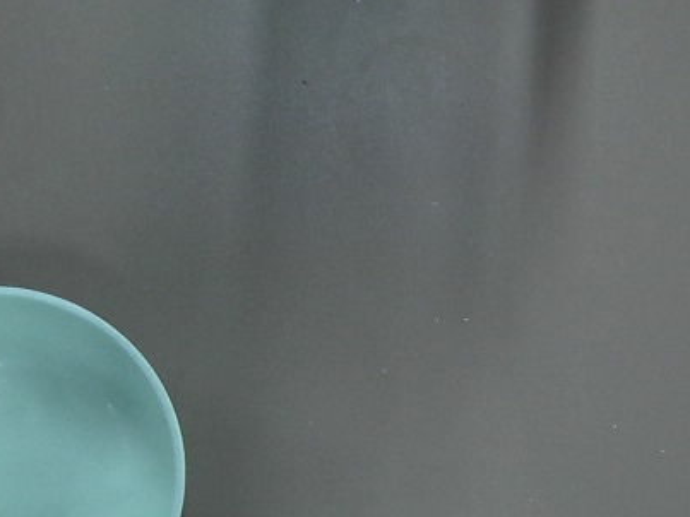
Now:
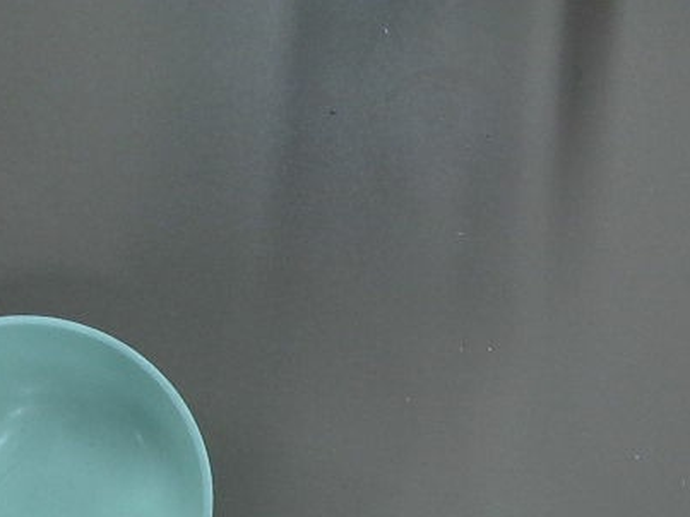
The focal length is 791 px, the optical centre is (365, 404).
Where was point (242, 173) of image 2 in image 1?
[214, 145]
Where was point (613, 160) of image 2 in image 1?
[589, 128]
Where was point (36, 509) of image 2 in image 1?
[11, 484]
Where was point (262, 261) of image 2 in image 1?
[236, 232]
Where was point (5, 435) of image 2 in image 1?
out of view
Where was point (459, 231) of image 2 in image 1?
[434, 201]
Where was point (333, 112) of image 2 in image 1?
[305, 82]
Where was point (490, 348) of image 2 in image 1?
[466, 318]
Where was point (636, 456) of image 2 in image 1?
[614, 425]
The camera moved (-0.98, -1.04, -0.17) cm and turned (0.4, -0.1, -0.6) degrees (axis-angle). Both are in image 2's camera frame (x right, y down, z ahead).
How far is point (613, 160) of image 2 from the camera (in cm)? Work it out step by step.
Same point in image 1: (589, 128)
Lens distortion: small
With the camera's turn undone = (589, 128) rotated by (-0.4, 0.1, 0.6) degrees = (593, 136)
Shift in y = 136 - 160 = -24 px
Pixels from centre = 136 - 404 = -268 px
Depth = (focal length * move down - pixels from centre * move ahead) / shift = (791 * (-1.04) - (-268) * (-0.17)) / (-24) = (-822.64 - 45.56) / (-24) = -868.2 / (-24) = 36.2 cm
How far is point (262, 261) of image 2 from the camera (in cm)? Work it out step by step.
Same point in image 1: (236, 232)
Lens distortion: small
With the camera's turn undone = (236, 232) rotated by (-0.4, 0.1, 0.6) degrees = (239, 236)
Shift in y = 236 - 261 = -25 px
Pixels from centre = 236 - 404 = -168 px
Depth = (focal length * move down - pixels from centre * move ahead) / shift = (791 * (-1.04) - (-168) * (-0.17)) / (-25) = (-822.64 - 28.56) / (-25) = -851.2 / (-25) = 34.0 cm
